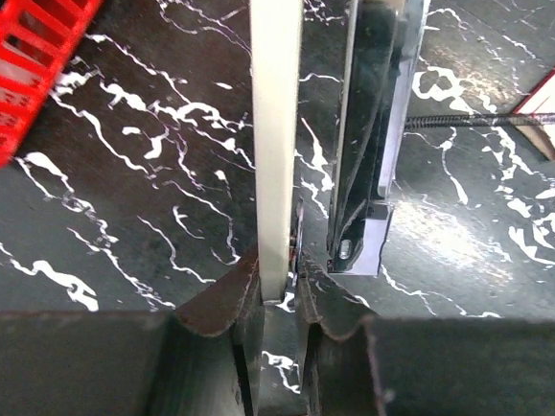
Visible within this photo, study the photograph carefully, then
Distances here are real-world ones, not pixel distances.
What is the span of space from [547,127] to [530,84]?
33mm

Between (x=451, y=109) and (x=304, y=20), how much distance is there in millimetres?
113

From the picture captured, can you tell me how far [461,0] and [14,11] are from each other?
26.1 cm

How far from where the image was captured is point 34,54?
0.22 meters

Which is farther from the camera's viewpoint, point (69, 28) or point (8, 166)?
point (8, 166)

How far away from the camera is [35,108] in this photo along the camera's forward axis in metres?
0.24

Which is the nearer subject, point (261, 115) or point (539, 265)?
point (261, 115)

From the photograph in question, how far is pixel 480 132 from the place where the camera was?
0.24 meters

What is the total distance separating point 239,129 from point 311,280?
16.2 centimetres

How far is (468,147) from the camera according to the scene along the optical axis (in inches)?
9.32

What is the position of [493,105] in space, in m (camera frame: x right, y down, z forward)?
(0.139, -0.066, 0.236)

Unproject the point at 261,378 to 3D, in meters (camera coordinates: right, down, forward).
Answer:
(-0.011, 0.110, 0.241)

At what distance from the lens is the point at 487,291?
0.23 m

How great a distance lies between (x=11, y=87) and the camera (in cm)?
21.2

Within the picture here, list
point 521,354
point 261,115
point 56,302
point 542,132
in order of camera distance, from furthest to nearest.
point 56,302, point 542,132, point 261,115, point 521,354

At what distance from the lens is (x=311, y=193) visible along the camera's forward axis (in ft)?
0.80

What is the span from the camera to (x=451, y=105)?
0.781 feet

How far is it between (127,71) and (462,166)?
231 millimetres

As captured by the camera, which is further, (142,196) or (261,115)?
(142,196)

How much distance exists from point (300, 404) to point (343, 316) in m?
0.19

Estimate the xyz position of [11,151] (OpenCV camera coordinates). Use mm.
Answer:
(-172, -36, 242)

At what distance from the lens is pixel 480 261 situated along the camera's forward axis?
0.23 m

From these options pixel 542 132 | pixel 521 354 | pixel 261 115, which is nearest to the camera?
pixel 521 354
